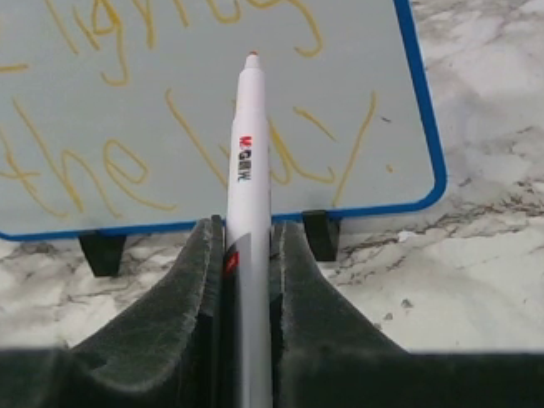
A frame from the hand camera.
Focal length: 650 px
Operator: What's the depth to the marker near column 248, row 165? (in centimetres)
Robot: 15.3 cm
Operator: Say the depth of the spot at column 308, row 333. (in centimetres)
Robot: 8.6 cm
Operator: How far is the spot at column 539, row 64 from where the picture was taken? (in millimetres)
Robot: 364 mm
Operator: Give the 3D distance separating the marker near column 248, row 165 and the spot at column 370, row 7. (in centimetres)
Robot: 14.0 cm
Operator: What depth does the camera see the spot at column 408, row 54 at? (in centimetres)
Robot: 27.4 cm
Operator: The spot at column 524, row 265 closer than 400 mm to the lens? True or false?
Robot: true
